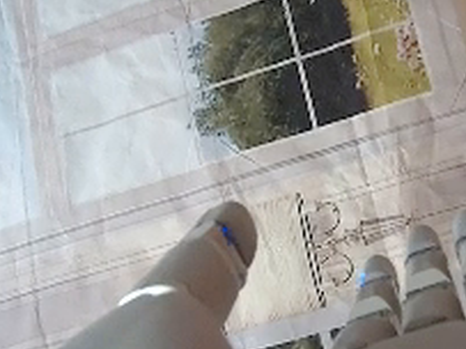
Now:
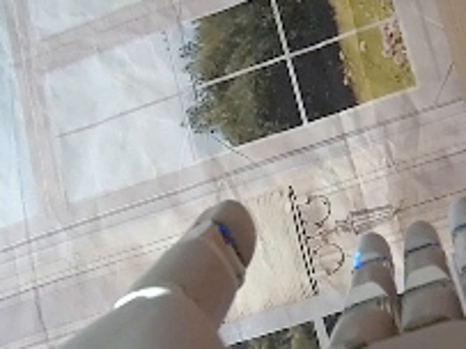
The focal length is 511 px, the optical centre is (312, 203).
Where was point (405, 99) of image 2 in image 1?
[419, 105]
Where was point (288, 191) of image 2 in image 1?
[296, 199]
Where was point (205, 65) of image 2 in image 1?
[214, 66]
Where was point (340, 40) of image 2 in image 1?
[353, 42]
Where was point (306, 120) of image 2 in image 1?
[316, 124]
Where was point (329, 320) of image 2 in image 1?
[334, 332]
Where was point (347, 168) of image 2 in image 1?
[358, 175]
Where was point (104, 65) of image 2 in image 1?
[111, 64]
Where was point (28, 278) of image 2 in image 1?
[29, 281]
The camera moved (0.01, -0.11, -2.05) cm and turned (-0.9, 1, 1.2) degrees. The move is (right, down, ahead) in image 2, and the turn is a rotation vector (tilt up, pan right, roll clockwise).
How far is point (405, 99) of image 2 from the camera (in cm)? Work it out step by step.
Match in image 1: (419, 105)
Lens distortion: small, but non-square pixels can throw off triangulation
Estimated depth ≈ 55.1 cm
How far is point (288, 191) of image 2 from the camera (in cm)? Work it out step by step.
Match in image 1: (296, 199)
Lens distortion: small
With the camera's turn undone = (296, 199) rotated by (0.9, -1, -1.2) degrees = (287, 191)
Parallax in x = 287 - 288 = -1 px, too small to triangulate
Estimated depth ≈ 55.7 cm
